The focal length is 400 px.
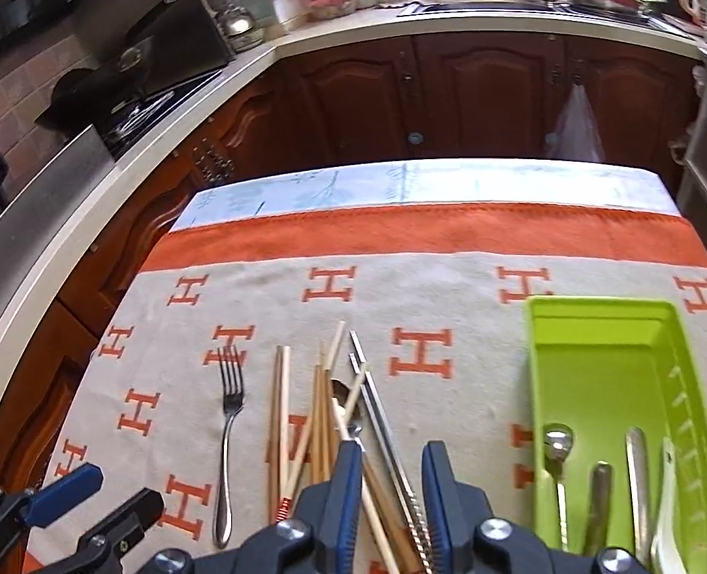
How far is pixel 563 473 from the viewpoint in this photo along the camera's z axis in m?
0.207

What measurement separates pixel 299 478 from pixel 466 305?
188 millimetres

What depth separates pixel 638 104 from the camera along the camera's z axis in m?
0.755

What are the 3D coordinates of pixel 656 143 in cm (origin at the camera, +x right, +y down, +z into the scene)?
(79.1, -43.2, 80.3)

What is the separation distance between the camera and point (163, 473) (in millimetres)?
280

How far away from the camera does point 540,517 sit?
158mm

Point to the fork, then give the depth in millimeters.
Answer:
(224, 492), 257 millimeters

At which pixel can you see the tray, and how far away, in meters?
[598,308], 0.241 meters

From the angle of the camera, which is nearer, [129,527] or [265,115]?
[129,527]

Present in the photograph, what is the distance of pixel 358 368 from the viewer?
0.994 ft

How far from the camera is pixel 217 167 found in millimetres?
774

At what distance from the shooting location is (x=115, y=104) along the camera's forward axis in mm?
691

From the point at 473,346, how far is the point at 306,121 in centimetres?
96.2

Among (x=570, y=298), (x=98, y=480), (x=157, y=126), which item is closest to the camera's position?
(x=98, y=480)

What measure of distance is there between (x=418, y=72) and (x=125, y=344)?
2.894 ft

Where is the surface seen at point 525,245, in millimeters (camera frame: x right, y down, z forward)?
(160, -43, 351)

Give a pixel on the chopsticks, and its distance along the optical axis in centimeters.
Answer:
(320, 422), 25.8 centimeters

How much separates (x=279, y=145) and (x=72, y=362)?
2.438 feet

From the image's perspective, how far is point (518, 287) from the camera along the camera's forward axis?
1.048 feet

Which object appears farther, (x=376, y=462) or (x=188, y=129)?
(x=188, y=129)
